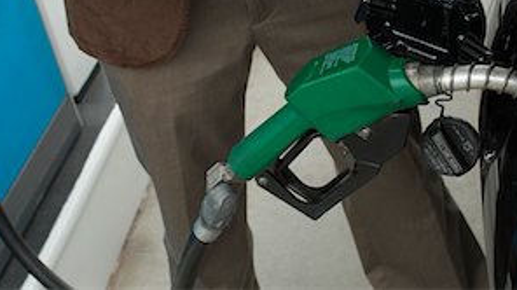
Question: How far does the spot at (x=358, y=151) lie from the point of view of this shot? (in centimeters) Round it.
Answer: 171 centimeters.

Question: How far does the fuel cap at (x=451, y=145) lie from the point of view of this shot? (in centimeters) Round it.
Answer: 163 centimeters.

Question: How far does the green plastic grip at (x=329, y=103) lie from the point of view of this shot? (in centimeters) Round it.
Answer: 163 centimeters.

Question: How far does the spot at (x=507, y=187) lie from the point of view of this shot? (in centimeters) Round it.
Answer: 172 centimeters.

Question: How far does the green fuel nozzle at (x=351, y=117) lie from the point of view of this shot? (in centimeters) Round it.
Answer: 164 centimeters.

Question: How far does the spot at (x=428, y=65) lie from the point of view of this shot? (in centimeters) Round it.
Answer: 156 centimeters.

